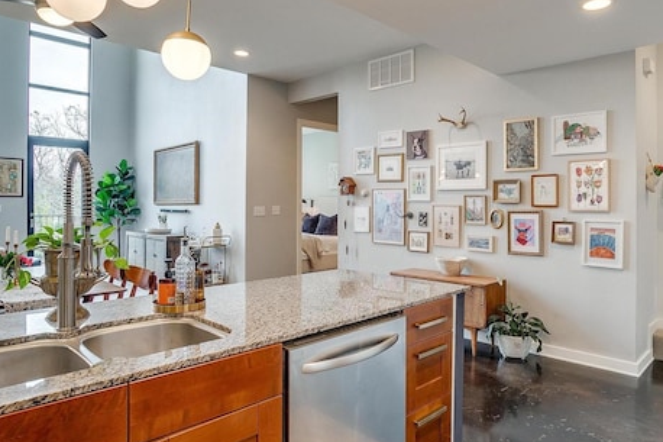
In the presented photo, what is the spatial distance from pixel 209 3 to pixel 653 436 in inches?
157

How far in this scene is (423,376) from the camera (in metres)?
1.91

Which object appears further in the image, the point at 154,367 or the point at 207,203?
the point at 207,203

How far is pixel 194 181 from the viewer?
637 centimetres

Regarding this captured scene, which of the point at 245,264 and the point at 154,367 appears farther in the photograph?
the point at 245,264

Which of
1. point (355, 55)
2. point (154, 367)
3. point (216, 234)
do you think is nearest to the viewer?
point (154, 367)

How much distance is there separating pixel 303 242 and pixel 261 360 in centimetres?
490

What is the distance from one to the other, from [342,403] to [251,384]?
389 mm

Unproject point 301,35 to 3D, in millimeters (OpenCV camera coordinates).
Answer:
(-263, -1690, 4074)

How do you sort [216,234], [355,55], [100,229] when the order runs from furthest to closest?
1. [216,234]
2. [355,55]
3. [100,229]

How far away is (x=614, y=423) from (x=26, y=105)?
9170 millimetres

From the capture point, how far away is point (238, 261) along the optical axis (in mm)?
5619

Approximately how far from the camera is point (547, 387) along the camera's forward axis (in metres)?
3.06

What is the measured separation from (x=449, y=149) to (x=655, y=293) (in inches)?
86.3

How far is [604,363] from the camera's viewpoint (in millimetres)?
3361

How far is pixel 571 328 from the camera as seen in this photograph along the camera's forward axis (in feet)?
11.6

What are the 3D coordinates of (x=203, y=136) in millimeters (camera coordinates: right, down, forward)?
(-1762, -1168, 6306)

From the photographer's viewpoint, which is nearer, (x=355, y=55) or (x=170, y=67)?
(x=170, y=67)

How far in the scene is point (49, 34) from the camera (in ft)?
26.7

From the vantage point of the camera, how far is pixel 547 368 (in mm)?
3399

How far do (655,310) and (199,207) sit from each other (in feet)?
17.8

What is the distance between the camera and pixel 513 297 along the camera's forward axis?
384cm

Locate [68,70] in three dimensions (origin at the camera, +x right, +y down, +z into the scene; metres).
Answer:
(-4.71, -2.72, 8.32)
